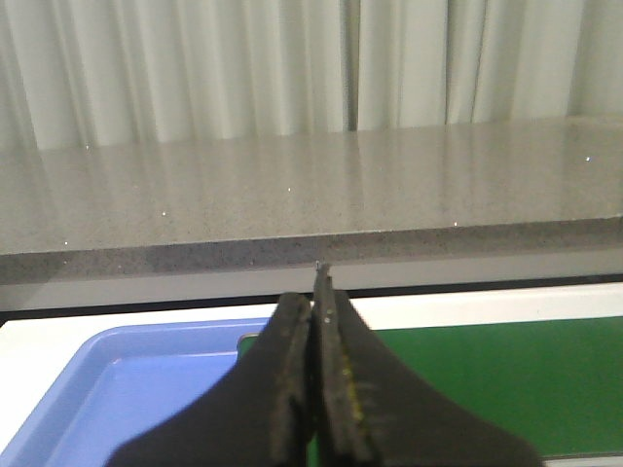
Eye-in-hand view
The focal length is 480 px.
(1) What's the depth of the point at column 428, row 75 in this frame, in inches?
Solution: Roughly 40.5 in.
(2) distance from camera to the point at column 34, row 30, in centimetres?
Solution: It's 102.9 cm away.
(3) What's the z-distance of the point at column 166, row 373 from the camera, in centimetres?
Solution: Somewhere near 51.7 cm.
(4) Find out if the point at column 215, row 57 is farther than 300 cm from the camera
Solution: no
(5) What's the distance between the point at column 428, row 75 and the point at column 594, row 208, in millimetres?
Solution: About 506 mm.
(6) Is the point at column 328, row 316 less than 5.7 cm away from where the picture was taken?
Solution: no
